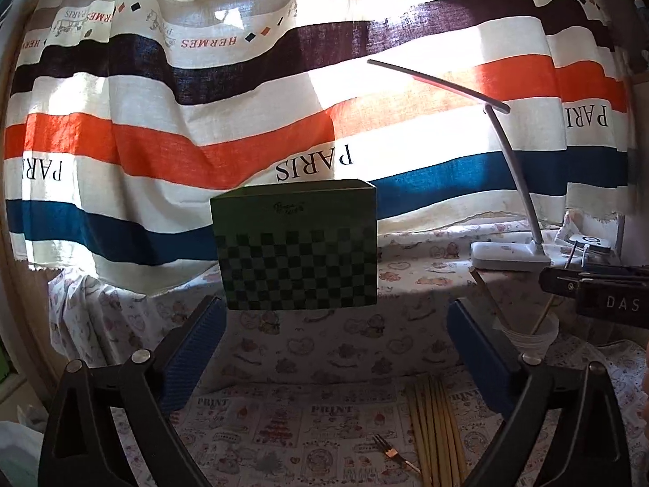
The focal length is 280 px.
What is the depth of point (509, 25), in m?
0.263
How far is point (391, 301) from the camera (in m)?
0.324
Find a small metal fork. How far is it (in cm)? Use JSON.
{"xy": [392, 451], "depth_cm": 21.7}
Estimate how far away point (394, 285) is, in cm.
34.3
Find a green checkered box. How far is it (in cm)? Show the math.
Pixel: (298, 245)
Opposite edges: (216, 247), (377, 243)
Size in the image = sqrt((377 - 216)**2 + (247 - 243)**2) = 161 px
Real size ~ 17.3 cm
Distance = focal length * real size / size in the image = 280 * 17.3 / 161 = 30.1 cm
